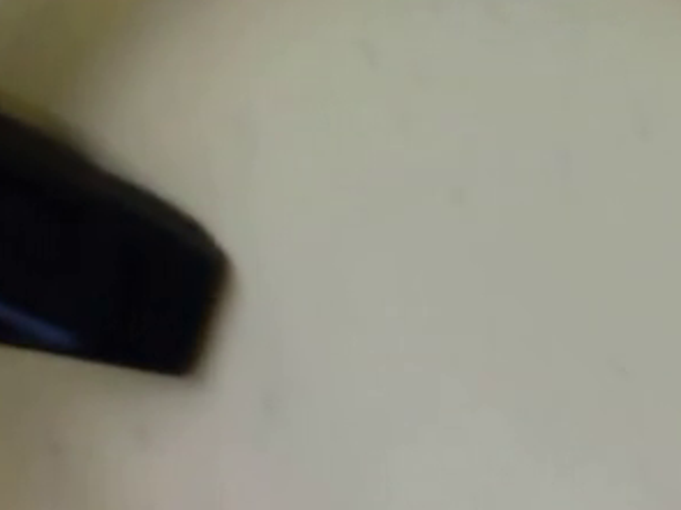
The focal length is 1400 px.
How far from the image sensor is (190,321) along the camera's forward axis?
19.8 cm

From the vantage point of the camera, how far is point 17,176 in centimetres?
19.1

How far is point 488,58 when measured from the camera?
0.545ft

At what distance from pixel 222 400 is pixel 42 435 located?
3.3 centimetres

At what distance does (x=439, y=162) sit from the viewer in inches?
6.83

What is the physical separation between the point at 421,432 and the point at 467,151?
3.8 centimetres

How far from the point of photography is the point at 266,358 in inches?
7.74

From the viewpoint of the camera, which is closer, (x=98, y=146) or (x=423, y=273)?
(x=423, y=273)

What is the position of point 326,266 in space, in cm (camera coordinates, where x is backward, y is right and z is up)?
(-18.8, -0.2, -0.2)

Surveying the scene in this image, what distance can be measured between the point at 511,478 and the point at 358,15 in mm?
61

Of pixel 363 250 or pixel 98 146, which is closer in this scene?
pixel 363 250

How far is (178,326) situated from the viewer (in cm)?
19.8

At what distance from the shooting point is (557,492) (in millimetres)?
166

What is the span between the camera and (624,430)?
159 millimetres

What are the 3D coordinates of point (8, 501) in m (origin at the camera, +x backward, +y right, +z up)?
(-0.219, -0.051, -0.038)

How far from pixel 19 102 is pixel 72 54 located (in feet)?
0.036

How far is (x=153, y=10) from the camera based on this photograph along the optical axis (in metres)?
0.192

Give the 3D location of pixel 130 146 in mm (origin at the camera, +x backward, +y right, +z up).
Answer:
(-202, -30, 15)

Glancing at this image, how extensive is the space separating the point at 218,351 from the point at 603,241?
6.6 centimetres
